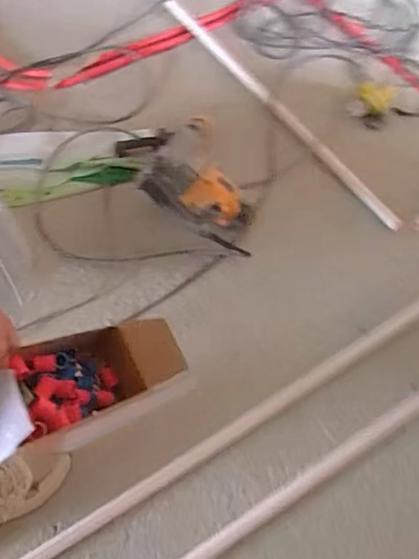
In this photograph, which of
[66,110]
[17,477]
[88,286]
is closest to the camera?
[17,477]

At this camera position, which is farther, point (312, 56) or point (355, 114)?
point (312, 56)

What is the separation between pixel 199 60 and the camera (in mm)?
1433

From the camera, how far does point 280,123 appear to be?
50.18 inches

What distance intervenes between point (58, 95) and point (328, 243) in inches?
32.89

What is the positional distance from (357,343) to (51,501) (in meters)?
0.620

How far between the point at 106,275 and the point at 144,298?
99 mm

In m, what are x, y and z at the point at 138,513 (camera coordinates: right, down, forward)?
(-0.119, 0.390, 0.920)

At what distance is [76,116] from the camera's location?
4.510ft

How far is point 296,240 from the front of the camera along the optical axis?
3.771ft

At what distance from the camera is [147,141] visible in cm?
126.3

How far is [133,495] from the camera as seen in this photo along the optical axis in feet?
3.052

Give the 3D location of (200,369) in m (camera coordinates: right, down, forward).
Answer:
(-0.018, 0.172, 1.041)

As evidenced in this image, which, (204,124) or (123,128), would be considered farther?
(123,128)

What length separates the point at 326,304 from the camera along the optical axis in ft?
3.573

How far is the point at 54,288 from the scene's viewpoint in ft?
3.650

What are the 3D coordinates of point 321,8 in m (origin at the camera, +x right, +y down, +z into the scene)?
(0.327, -0.787, 1.522)

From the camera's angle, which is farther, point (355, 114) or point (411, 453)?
point (355, 114)

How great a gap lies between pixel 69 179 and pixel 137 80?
395 mm

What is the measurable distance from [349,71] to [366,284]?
0.603 metres

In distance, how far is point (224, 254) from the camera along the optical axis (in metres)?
1.148

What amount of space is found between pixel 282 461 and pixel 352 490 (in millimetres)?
130

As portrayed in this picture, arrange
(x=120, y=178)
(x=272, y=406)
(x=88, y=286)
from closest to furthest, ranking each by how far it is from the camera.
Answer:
(x=272, y=406)
(x=88, y=286)
(x=120, y=178)
